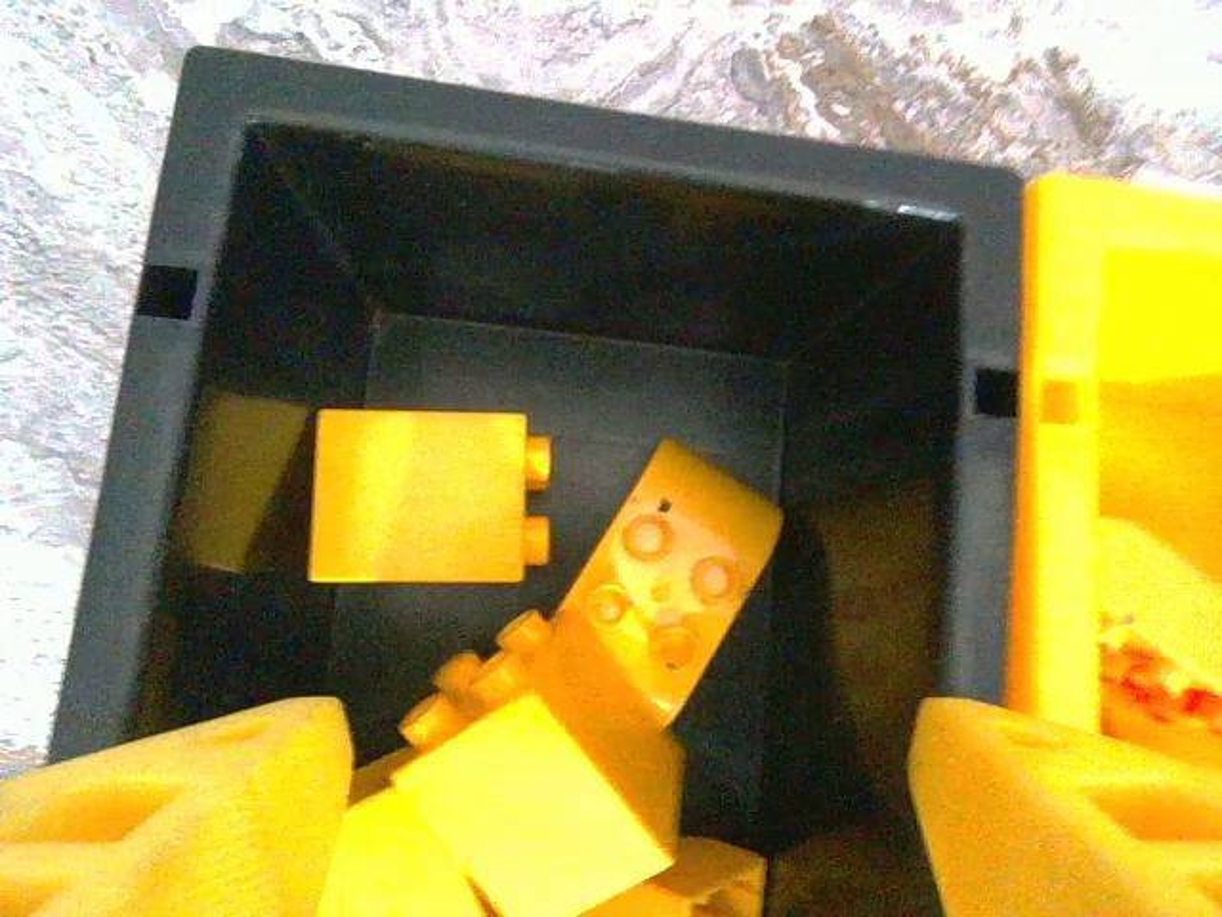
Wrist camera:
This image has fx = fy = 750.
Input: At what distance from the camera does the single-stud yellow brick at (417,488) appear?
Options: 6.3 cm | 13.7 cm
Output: 13.7 cm
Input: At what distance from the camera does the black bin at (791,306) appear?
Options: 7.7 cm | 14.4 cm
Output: 14.4 cm
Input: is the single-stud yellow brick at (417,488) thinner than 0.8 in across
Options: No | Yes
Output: No
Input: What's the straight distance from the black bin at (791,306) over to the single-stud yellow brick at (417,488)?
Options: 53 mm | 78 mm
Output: 78 mm
